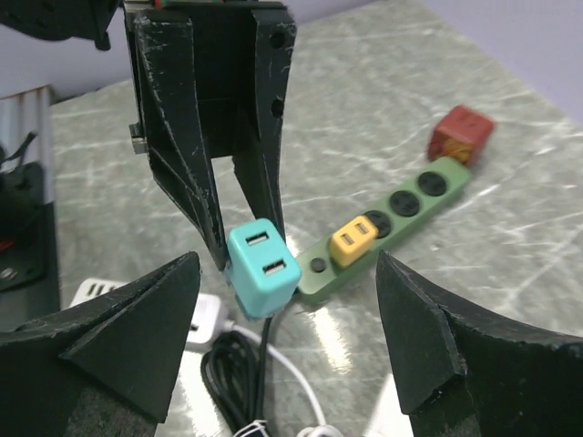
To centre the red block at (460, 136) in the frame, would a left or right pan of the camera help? right
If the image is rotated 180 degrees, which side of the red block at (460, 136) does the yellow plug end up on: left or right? right
